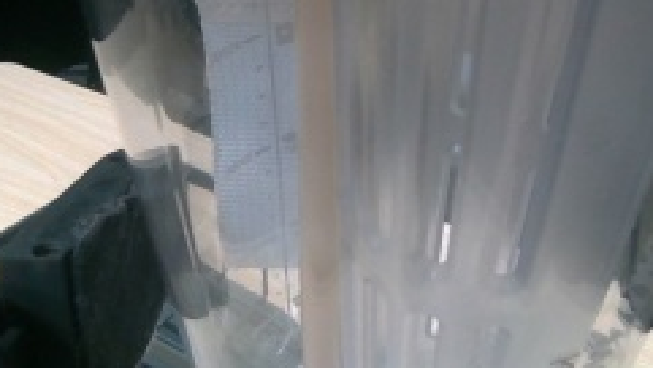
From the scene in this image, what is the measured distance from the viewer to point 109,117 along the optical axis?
20.63 inches

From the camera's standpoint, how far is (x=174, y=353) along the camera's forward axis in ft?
0.94

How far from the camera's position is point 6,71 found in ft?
1.94

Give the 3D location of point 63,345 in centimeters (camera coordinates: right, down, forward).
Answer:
(-3.0, 1.8, 6.9)

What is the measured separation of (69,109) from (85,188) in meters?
0.50

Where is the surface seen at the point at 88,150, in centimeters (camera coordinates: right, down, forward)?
(-19.2, -2.8, 48.0)

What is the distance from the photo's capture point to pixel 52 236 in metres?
0.07

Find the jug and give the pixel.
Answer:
(445,74)

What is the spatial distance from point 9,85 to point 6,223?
0.22m

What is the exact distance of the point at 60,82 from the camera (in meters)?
0.57

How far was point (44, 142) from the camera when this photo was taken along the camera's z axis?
1.601 feet

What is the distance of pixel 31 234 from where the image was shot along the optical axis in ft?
0.23

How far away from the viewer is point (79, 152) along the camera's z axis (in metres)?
0.48
